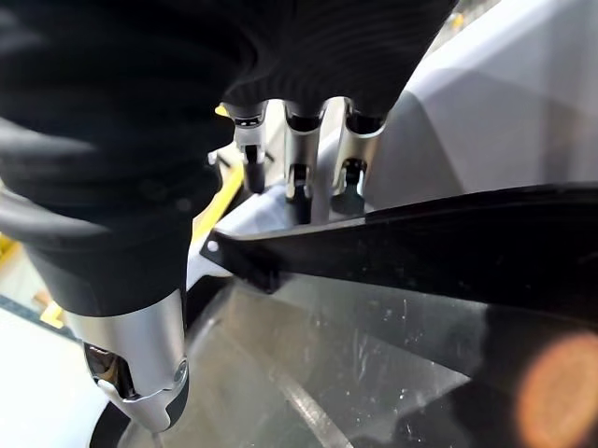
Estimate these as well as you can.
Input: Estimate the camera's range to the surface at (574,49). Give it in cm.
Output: 9.8 cm from the camera.
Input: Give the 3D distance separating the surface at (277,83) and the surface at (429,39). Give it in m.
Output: Looks like 0.040 m.
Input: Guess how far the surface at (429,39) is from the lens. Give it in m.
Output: I'd say 0.072 m.
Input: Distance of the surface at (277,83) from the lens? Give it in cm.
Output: Estimated at 8.5 cm.
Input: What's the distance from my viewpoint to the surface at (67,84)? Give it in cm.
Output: Estimated at 4.1 cm.
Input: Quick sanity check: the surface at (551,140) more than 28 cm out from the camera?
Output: no
